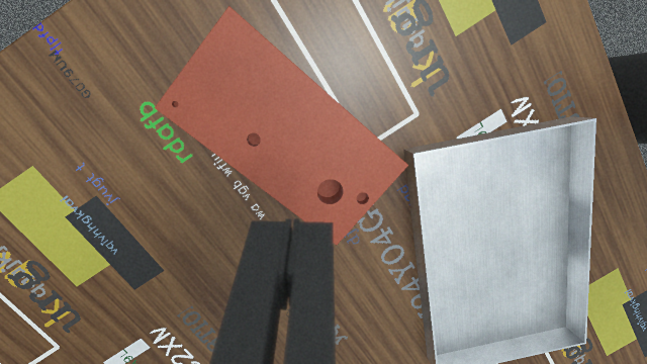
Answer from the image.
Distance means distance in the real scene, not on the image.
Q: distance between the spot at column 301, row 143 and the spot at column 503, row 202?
18.6 centimetres
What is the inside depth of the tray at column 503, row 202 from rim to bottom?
2.2 centimetres
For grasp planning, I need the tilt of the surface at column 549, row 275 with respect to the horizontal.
0°
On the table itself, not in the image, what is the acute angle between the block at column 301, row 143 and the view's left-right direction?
40°
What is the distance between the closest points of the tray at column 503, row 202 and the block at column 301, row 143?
0.6 centimetres
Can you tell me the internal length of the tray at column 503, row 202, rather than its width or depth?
20.6 centimetres
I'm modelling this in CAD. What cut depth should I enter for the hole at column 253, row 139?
0.8 centimetres
